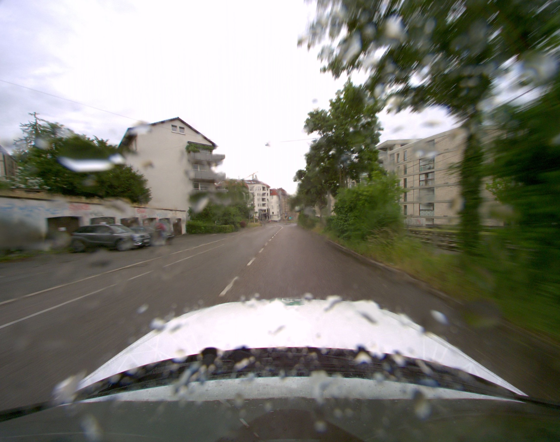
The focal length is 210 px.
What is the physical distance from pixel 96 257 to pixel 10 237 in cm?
468

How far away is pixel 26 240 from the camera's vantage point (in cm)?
1105

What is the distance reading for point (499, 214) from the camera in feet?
11.5

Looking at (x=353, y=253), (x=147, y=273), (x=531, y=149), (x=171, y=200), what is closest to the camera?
(x=531, y=149)

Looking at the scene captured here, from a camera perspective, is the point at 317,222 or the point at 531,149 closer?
the point at 531,149

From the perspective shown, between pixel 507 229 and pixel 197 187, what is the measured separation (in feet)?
129

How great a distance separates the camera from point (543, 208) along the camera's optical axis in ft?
8.34

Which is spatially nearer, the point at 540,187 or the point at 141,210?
the point at 540,187

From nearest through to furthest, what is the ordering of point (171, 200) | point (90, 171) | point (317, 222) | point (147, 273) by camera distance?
point (147, 273) < point (90, 171) < point (317, 222) < point (171, 200)

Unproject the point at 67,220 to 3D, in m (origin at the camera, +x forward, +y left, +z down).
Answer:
(13.29, 13.75, 0.05)

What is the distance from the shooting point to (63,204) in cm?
1275

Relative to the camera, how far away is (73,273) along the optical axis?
7.13 meters

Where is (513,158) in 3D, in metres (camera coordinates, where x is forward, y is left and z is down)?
(2.71, -2.97, -0.77)

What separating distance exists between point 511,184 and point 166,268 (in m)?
9.11

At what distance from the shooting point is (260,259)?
8.34m

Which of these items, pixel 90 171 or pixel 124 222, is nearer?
pixel 124 222

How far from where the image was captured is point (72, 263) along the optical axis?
28.5 feet

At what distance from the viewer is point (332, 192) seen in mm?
23057

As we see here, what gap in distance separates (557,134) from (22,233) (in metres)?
18.8

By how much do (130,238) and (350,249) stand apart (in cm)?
1234

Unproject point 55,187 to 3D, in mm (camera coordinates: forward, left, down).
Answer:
(17518, 19098, -2634)

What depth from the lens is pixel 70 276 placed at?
669 cm

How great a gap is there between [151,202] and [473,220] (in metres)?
33.0
